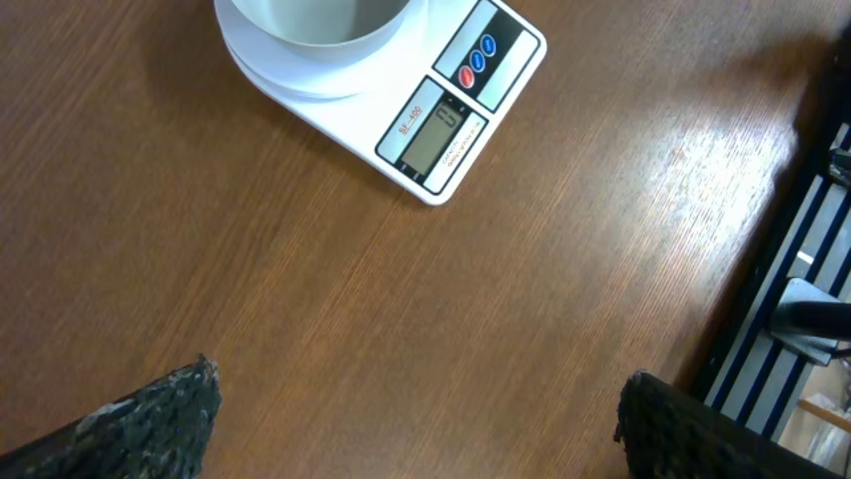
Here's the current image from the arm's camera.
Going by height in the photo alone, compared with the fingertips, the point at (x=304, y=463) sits lower.
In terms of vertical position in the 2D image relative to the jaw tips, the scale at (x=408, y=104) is further up.
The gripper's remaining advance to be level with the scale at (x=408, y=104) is 24 centimetres.
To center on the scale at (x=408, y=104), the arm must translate left.
